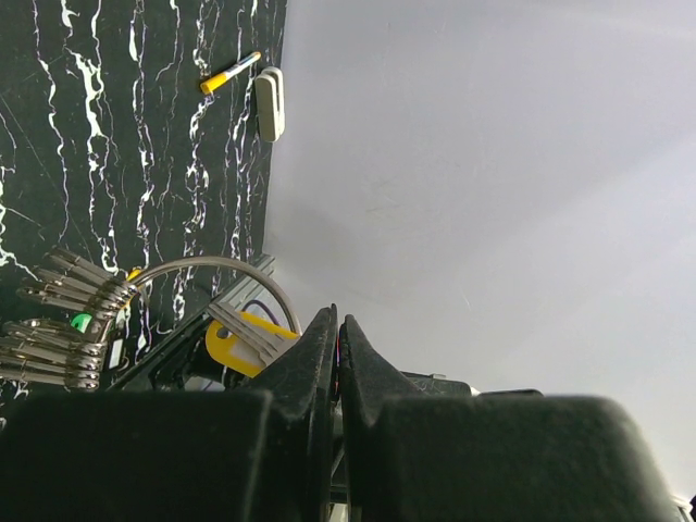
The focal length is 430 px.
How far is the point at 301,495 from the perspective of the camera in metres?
0.06

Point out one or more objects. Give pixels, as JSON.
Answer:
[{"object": "keyring", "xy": [218, 264]}, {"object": "yellow key", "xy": [237, 350]}]

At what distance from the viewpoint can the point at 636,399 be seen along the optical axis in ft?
2.57

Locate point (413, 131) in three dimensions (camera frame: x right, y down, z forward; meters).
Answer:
(0.119, -0.216, 0.691)

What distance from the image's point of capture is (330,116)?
71.6 cm

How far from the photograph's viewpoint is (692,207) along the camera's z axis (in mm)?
629

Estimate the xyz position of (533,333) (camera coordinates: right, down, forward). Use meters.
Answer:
(0.357, 0.128, 0.783)

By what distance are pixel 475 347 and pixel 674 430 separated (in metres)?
0.40

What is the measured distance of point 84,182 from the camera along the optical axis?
350mm

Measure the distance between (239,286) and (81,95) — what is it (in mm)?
453

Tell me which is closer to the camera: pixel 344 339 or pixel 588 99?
pixel 344 339

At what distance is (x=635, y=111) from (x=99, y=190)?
27.06 inches

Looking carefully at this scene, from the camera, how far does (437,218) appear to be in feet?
2.43

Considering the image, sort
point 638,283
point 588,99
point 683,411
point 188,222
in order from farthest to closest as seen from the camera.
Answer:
point 683,411 > point 638,283 > point 588,99 > point 188,222

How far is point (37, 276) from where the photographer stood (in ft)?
1.07

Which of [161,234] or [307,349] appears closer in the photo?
[307,349]

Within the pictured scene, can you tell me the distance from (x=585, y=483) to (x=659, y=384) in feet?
3.09

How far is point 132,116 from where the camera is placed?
1.262 ft
